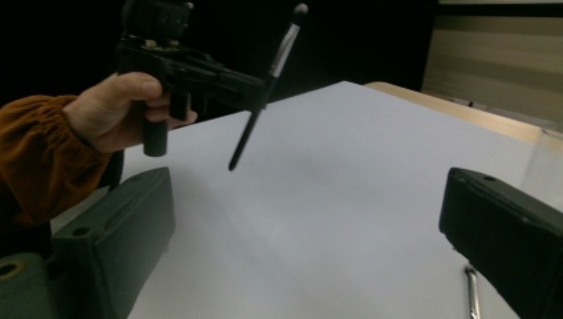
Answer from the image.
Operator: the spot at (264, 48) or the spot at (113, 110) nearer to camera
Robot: the spot at (113, 110)
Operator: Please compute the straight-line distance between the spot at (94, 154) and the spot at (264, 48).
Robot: 88cm
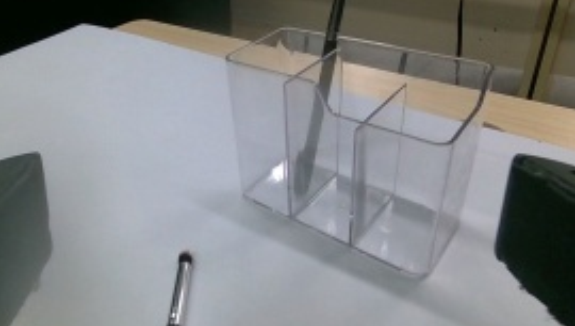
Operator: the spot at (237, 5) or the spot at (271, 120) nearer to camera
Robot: the spot at (271, 120)
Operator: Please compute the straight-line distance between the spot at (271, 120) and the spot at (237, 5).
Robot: 167cm
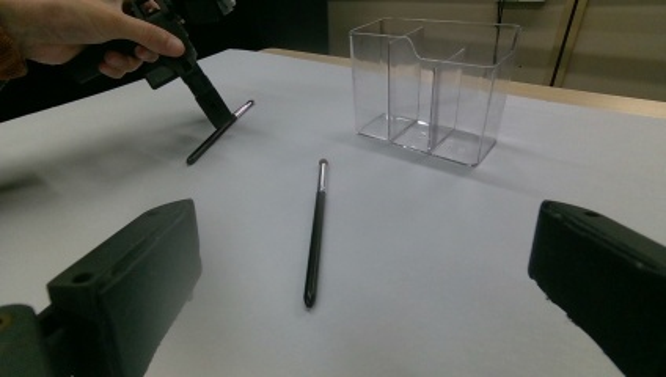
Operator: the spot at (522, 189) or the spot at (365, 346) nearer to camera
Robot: the spot at (365, 346)
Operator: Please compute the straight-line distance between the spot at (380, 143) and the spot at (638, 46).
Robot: 132cm
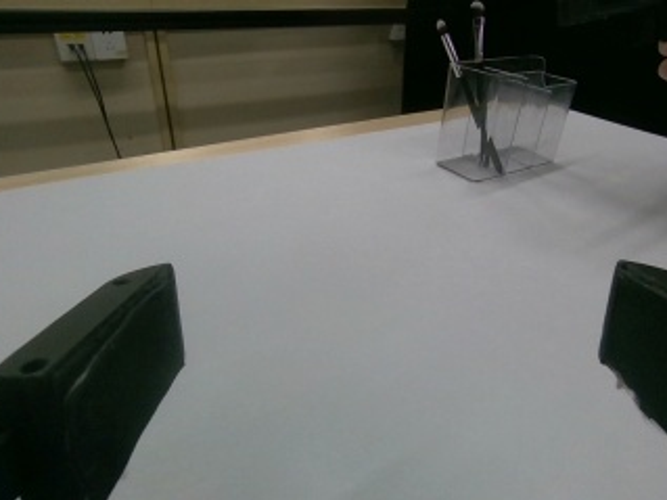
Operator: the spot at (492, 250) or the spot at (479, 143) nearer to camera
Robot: the spot at (492, 250)
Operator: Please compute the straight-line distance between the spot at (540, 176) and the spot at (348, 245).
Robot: 24cm
